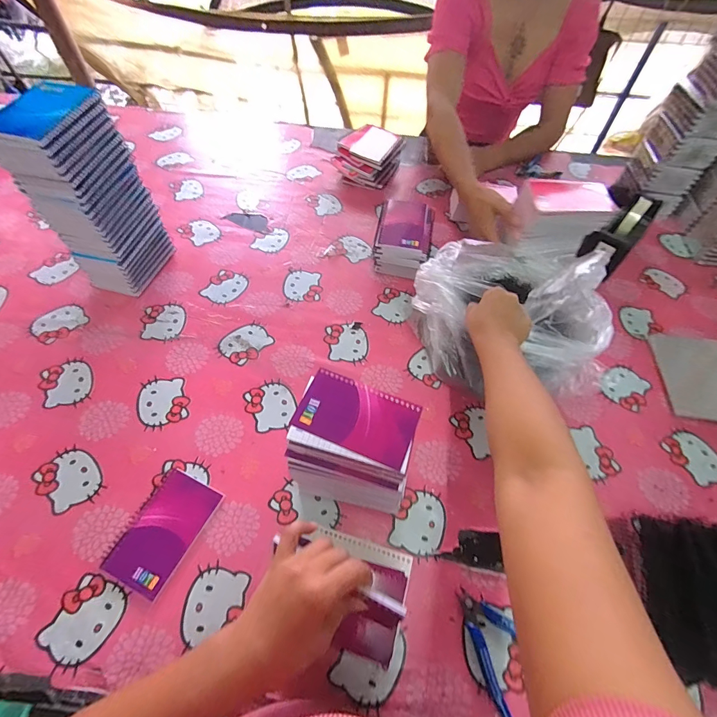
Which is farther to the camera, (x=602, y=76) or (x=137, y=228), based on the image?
(x=602, y=76)

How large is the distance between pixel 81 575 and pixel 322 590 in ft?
1.135

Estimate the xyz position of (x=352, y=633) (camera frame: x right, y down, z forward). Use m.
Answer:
(-0.007, 0.308, 0.415)

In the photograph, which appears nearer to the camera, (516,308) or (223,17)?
(516,308)

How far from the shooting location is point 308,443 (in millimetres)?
400

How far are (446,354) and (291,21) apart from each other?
1466 millimetres

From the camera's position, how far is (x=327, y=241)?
0.778 metres

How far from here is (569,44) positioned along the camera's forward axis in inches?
34.53

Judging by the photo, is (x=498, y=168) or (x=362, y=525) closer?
(x=362, y=525)

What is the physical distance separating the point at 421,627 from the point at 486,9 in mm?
1137

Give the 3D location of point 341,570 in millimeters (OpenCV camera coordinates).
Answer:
(-14, 170, 298)

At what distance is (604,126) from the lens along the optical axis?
147.5cm

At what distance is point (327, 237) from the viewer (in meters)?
0.783

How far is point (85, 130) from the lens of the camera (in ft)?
1.623

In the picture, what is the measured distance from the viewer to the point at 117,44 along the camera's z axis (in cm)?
155.2

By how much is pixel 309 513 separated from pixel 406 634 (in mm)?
174

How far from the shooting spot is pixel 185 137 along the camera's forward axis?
97.7cm

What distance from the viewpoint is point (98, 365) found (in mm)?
597

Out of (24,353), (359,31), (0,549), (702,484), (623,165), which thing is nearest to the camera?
(0,549)

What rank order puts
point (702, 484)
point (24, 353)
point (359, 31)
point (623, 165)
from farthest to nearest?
point (359, 31)
point (623, 165)
point (24, 353)
point (702, 484)

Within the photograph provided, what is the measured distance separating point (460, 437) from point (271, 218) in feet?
1.987

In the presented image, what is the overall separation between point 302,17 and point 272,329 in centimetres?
136.0

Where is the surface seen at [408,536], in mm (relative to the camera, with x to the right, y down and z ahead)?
(64, 228, 475)
